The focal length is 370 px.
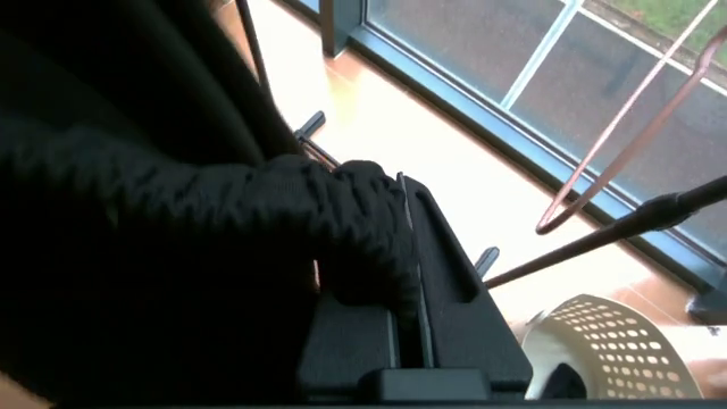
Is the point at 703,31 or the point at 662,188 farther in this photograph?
the point at 662,188

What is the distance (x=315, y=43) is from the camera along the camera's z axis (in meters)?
1.387

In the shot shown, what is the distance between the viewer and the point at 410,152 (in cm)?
125.7

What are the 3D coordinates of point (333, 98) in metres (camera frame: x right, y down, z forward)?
(-0.100, -0.377, 1.321)

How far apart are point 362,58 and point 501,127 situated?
1.833 feet

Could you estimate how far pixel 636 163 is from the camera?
103.9 cm

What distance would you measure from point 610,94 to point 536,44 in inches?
8.91

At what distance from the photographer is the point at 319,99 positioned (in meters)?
1.320

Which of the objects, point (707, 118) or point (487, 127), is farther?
point (487, 127)

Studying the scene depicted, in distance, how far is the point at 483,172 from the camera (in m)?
1.233

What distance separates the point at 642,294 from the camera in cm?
111.8

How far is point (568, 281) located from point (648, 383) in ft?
1.060

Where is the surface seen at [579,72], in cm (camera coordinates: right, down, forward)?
(56.3, -33.9, 94.6)

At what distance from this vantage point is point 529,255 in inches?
45.49

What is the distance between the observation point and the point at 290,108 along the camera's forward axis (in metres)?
1.312

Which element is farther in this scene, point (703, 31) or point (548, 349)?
point (548, 349)

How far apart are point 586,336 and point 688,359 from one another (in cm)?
35.1

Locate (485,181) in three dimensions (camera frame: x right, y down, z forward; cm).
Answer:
(41.1, -7.6, 122.5)

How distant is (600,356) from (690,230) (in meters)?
0.475

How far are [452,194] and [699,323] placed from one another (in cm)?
81.6

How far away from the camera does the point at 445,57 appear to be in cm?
122.2
